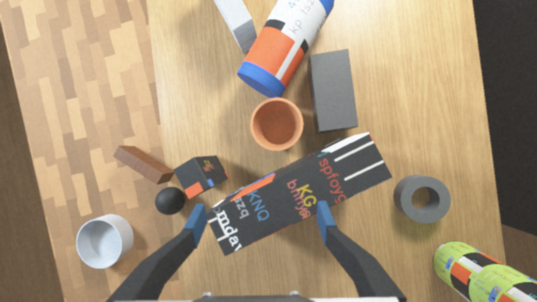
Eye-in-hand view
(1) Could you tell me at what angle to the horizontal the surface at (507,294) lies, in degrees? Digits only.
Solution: 90
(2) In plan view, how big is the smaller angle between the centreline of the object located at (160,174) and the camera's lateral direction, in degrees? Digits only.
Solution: 31
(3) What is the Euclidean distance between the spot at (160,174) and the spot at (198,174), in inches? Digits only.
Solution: 3.2
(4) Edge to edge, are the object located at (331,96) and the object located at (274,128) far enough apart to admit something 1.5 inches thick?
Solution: no
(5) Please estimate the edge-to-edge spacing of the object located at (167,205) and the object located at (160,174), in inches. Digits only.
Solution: 0.3
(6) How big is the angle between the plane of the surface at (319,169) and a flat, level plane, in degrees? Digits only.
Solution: 0
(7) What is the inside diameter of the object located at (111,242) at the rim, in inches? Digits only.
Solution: 2.6
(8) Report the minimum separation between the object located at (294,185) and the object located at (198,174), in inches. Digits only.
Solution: 0.7
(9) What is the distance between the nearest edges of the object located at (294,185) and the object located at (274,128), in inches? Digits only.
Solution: 0.8
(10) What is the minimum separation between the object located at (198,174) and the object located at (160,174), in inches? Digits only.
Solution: 1.5
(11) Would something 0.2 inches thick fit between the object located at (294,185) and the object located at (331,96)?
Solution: yes
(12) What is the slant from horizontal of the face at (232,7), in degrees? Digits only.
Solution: 0
